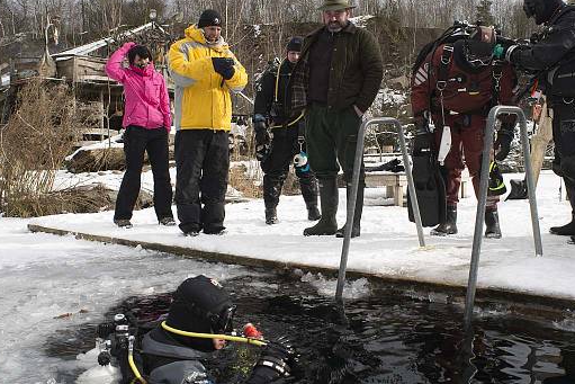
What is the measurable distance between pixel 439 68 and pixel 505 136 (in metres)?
0.81

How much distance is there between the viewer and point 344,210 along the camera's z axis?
24.2 ft

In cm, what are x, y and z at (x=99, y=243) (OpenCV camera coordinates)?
(-180, 51, 578)

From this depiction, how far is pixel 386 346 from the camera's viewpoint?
2441 mm

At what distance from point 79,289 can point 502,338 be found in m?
2.66

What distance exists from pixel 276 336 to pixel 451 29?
328 centimetres

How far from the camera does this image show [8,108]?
23.8m

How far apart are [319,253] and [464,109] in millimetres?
1801

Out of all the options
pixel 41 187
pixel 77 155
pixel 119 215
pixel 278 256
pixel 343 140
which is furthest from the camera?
pixel 77 155

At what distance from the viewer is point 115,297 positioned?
11.8 ft

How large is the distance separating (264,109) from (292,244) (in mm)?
2462

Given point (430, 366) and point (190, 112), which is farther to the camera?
point (190, 112)

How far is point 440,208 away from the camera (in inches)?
177

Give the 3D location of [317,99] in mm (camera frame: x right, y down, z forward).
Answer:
(277, -822, 5196)

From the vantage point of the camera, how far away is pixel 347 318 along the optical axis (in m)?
2.93

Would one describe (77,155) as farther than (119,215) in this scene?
Yes

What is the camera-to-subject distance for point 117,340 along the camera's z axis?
223 centimetres

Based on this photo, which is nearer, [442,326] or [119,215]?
[442,326]

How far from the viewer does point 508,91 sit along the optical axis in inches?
185

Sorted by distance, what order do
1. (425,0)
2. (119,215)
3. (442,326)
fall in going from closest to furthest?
1. (442,326)
2. (119,215)
3. (425,0)

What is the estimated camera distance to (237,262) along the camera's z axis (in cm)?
446

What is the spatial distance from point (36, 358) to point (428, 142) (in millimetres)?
3287

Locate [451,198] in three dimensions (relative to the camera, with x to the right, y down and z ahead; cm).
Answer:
(150, 6, 517)
